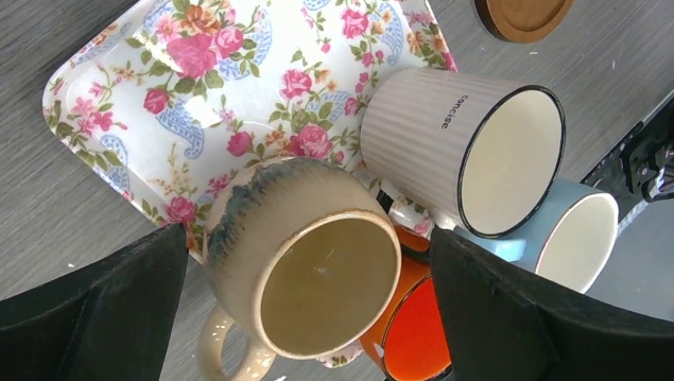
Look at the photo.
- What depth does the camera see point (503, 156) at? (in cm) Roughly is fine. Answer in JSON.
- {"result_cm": 27}
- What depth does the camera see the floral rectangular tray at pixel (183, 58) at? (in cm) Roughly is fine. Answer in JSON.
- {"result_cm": 24}
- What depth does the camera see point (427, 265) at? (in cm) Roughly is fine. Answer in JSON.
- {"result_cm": 27}
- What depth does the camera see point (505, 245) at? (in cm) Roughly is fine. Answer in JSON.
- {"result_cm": 27}
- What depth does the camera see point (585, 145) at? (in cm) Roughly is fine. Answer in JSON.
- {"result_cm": 48}
